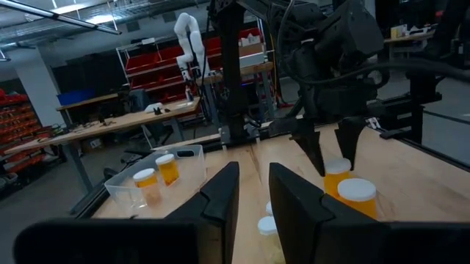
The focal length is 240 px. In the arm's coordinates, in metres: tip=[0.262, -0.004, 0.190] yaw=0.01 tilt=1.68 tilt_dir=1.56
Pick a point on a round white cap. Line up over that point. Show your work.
Round white cap: pixel (336, 166)
Where the gripper would land: below the picture
Gap right in the picture: about 0.125 m
Gap up in the picture: about 0.251 m
Picture right, in the arm's axes = (cos(yaw), sin(yaw)) = (cos(0.01), sin(0.01)) = (1.000, 0.010)
Picture up, in the arm's axes = (-sin(yaw), cos(yaw)) = (-0.010, 1.000)
Move = gap right * picture right + gap up * picture up = 0.125 * (1.000, 0.010) + 0.251 * (-0.010, 1.000) = (0.122, 0.252) m
Target = tip + move = (0.262, -0.004) + (0.122, 0.252) = (0.384, 0.248) m
Distance to move = sqrt(0.122^2 + 0.252^2) = 0.280 m
Lined up to begin with (within 0.02 m)? 0.280 >= 0.02, so no
